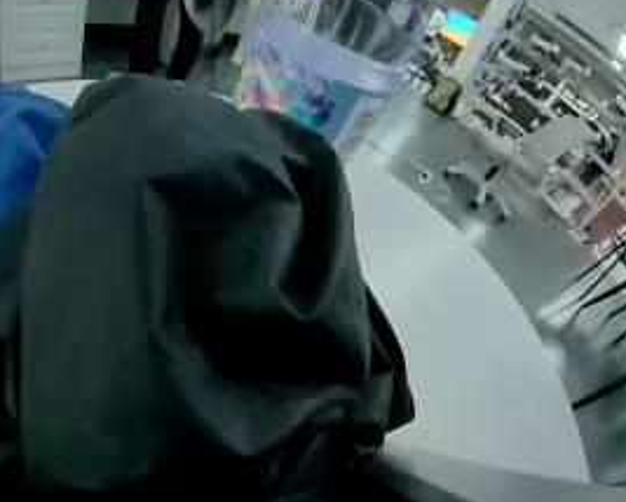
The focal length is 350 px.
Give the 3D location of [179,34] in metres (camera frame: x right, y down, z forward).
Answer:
(-0.529, -0.986, 1.365)

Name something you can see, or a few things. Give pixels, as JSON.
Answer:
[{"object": "umbrella", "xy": [174, 301]}, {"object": "tabletop", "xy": [467, 324]}]

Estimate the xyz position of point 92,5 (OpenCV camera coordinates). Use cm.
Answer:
(-118.4, -151.9, 158.8)

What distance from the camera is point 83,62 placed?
1481 millimetres

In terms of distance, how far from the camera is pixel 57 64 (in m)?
1.24

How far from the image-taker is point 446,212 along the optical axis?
7.125 feet

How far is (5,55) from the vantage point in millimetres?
1015

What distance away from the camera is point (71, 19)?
1.15m

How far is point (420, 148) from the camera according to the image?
2.73 metres

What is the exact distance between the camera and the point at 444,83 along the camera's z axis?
4.21 m

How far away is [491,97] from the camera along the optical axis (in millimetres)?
4155
